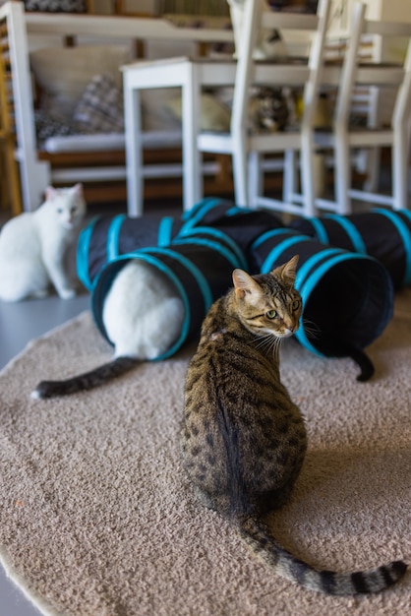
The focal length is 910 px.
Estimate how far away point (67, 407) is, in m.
1.786
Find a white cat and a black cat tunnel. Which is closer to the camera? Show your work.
White cat: at (130, 326), depth ≈ 192.4 cm
Black cat tunnel: at (169, 231), depth ≈ 224.9 cm
Compare the depths: 192.4 < 224.9
Closer: white cat
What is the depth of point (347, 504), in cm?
154.3
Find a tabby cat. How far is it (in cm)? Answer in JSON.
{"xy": [255, 424], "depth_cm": 147.0}
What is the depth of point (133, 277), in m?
1.968
